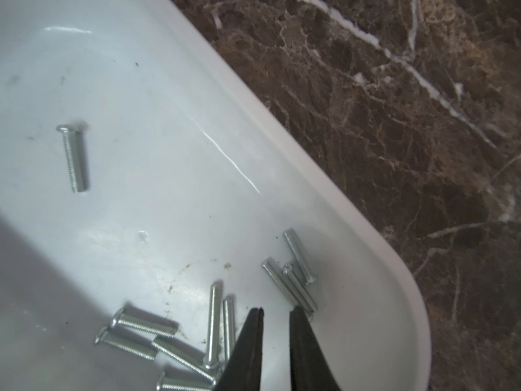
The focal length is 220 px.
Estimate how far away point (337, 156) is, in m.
0.140
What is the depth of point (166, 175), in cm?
12.6
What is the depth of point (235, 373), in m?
0.062
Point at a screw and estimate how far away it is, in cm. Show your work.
Pixel: (146, 352)
Edge pixels: (96, 334), (156, 351)
Span in the image = √((156 - 96)² + (351 - 334)²) = 62 px
True span ≈ 3.3 cm
Distance from the camera = focal length · true span / span in the image = 220 · 3.3 / 62 = 11.7 cm
